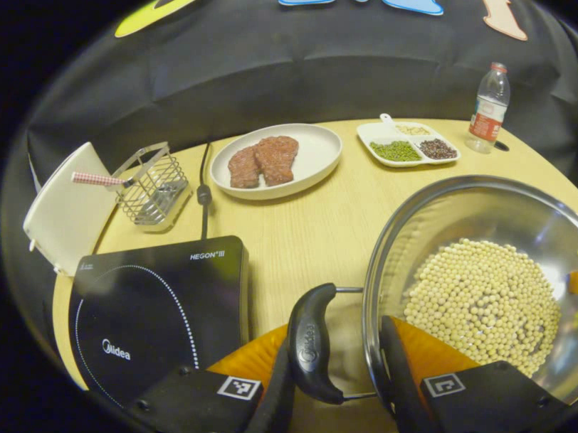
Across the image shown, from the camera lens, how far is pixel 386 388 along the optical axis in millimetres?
70

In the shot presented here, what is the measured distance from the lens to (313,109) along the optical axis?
1.531ft

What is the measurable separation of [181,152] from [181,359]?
1.740 feet

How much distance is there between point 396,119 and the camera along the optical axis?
47.0 cm

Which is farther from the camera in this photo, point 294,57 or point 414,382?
point 294,57

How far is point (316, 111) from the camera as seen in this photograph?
47.0cm

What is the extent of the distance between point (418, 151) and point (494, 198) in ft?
0.629

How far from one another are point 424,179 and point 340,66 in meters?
0.335

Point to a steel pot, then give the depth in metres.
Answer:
(487, 210), 0.164 metres

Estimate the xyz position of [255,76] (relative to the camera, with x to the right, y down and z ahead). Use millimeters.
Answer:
(-91, -336, 398)

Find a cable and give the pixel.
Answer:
(204, 192)

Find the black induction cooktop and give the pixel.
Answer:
(156,306)

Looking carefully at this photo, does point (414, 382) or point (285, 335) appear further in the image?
point (285, 335)

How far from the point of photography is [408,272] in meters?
0.172

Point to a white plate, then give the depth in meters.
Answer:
[318,158], 0.370 meters

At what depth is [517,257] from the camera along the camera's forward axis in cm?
14.8

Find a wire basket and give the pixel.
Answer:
[153, 185]

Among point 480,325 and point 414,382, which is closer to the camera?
point 414,382

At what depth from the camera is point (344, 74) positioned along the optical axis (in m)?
0.395

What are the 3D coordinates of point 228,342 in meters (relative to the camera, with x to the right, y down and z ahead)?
(-0.049, 0.099, 0.135)

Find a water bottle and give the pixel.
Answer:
(489, 110)

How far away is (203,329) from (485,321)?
0.781 feet

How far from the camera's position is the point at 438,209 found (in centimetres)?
16.7
